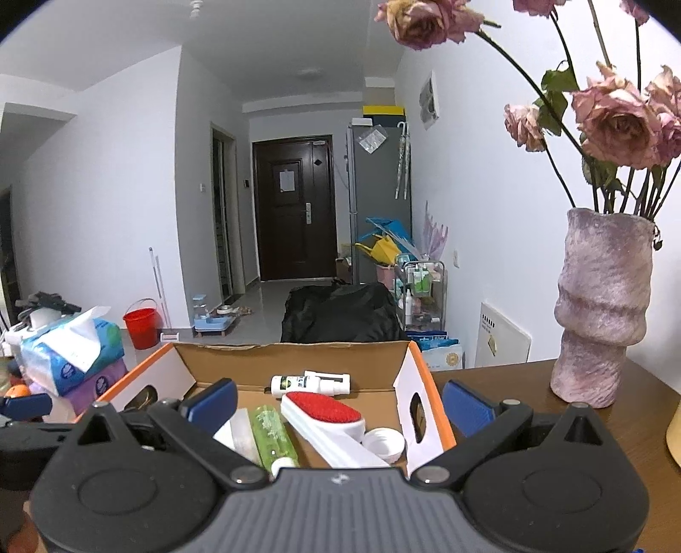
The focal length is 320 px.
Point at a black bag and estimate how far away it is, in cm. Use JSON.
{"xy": [341, 313], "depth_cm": 141.8}
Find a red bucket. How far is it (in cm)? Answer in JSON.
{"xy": [141, 321], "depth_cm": 232.6}
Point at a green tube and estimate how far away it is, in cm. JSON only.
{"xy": [273, 434], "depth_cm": 27.7}
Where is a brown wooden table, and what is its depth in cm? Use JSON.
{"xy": [502, 379], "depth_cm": 40.4}
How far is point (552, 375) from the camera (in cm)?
36.9
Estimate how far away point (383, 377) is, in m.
0.396
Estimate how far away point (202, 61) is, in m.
2.269
